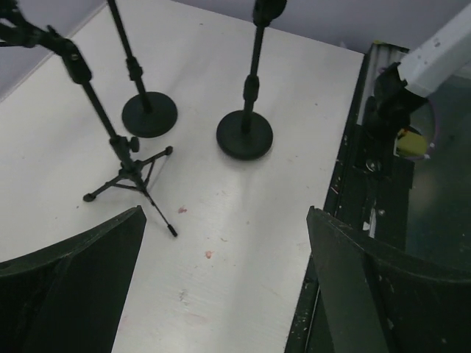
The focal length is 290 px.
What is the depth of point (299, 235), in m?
0.498
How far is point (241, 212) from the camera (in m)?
0.514
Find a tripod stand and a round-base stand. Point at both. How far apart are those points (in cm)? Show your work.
Tripod stand: pixel (26, 36), depth ≈ 20.8 cm
Round-base stand: pixel (239, 145), depth ≈ 54.7 cm
Gap in the image plane ≈ 16.2 cm
Depth gap = 54.7 - 20.8 = 33.9 cm
Total distance = √(gap in the image plane² + depth gap²) = √(16.2² + 33.9²) = 37.6 cm
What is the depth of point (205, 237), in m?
0.490
